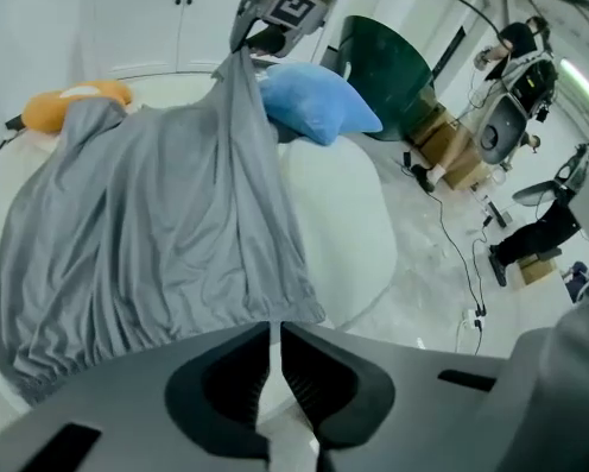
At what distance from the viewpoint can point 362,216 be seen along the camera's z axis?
281 mm

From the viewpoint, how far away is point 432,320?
1.786 feet

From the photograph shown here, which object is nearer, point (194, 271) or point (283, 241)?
point (194, 271)

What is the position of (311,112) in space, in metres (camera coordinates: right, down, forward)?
(0.038, -0.246, 0.316)

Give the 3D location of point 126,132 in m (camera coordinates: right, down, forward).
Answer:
(-0.207, -0.130, 0.150)

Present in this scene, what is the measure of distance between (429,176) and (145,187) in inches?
59.51

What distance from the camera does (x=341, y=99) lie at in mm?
338

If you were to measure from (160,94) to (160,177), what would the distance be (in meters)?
0.44

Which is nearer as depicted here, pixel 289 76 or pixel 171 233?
pixel 171 233

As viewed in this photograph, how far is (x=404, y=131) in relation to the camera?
4.596 ft

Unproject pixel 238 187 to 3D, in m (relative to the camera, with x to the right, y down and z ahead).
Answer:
(-0.069, -0.060, 0.209)

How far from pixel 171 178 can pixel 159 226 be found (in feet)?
0.19

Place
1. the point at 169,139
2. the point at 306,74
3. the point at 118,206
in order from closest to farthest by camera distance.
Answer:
the point at 118,206 < the point at 169,139 < the point at 306,74

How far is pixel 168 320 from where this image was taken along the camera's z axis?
5.41 inches

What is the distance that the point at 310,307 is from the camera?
20.3 cm

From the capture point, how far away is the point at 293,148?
31.4cm

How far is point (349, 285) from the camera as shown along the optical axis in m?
0.23

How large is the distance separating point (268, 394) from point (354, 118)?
0.52m

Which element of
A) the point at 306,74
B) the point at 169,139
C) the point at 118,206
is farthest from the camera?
the point at 306,74

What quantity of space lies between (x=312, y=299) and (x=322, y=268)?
0.131ft

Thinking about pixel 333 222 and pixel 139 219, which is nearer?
pixel 139 219

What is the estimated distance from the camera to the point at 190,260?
0.550 feet

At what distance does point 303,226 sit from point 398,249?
59.5 centimetres
